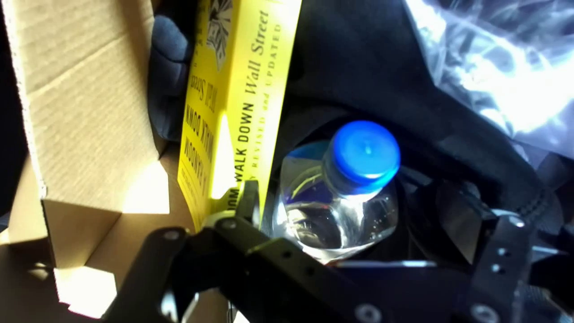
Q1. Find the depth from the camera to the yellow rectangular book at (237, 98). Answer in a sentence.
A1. As far as I can tell, the yellow rectangular book at (237, 98) is 16.0 centimeters from the camera.

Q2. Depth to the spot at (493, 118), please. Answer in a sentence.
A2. Seen from the camera, the spot at (493, 118) lies at a depth of 14.5 centimeters.

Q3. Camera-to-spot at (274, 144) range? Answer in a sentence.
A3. The spot at (274, 144) lies at roughly 17.1 centimeters from the camera.

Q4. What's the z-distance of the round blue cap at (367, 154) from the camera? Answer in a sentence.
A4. As far as I can tell, the round blue cap at (367, 154) is 14.5 centimeters from the camera.

